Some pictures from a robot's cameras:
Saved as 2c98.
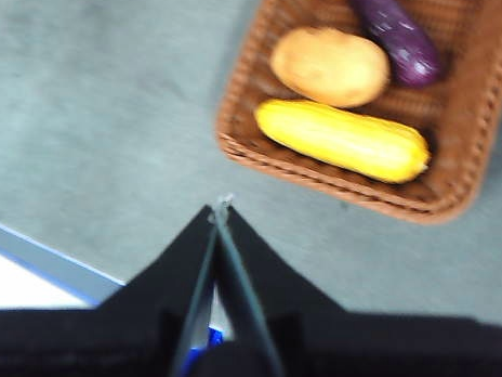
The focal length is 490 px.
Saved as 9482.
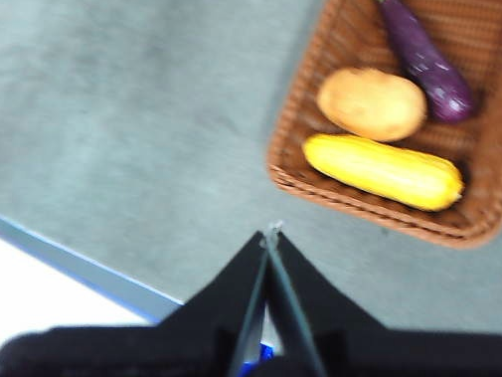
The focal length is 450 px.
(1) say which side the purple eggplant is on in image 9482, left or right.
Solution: Right
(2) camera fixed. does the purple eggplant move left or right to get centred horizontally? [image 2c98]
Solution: Left
